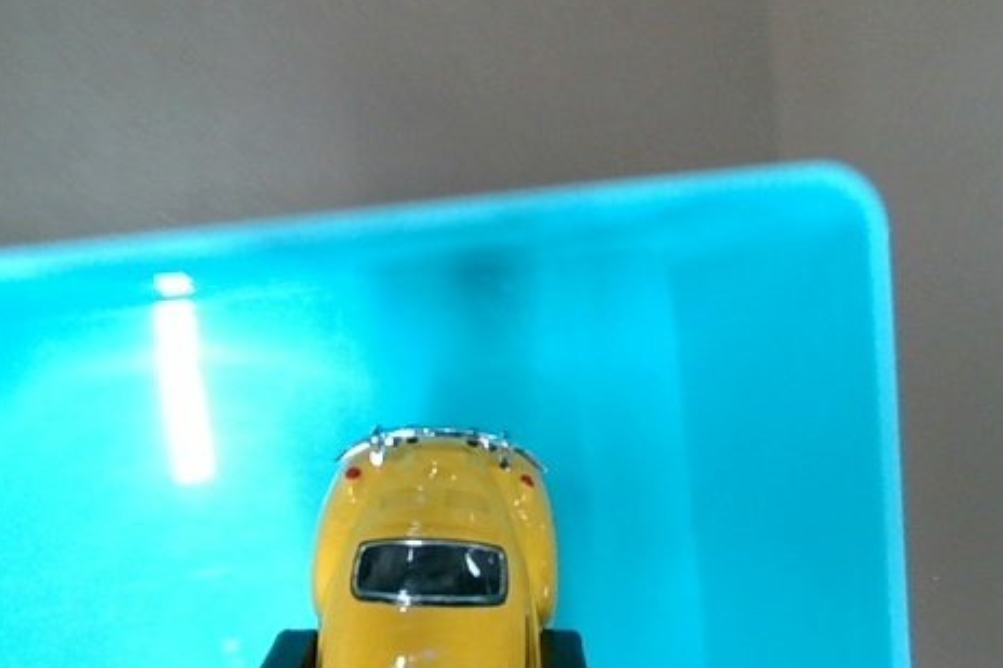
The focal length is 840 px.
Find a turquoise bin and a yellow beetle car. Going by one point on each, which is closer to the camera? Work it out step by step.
Turquoise bin: at (57, 450), depth: about 23.5 cm
Yellow beetle car: at (433, 584), depth: about 14.3 cm
Depths: 14.3 < 23.5
Answer: yellow beetle car
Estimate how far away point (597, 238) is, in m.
0.250
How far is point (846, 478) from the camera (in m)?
0.183
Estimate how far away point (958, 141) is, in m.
0.269
